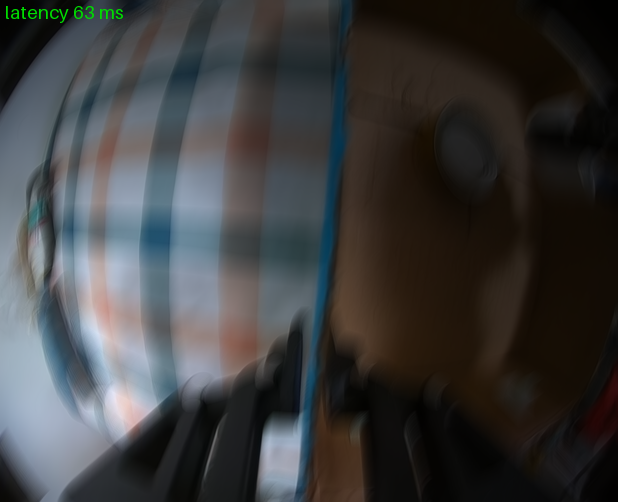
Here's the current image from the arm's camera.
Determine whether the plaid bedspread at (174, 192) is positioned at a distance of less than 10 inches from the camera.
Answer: Yes.
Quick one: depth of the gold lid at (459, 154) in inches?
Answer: 5 inches.
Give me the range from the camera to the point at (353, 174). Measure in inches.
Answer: 6 inches.
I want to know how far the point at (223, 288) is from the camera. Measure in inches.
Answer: 6 inches.
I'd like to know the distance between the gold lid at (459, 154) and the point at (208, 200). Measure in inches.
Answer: 7 inches.
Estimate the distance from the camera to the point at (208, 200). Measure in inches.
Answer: 6 inches.
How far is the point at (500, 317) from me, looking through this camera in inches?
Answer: 6 inches.
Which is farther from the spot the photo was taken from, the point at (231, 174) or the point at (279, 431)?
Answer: The point at (279, 431).
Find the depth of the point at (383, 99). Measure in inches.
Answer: 6 inches.
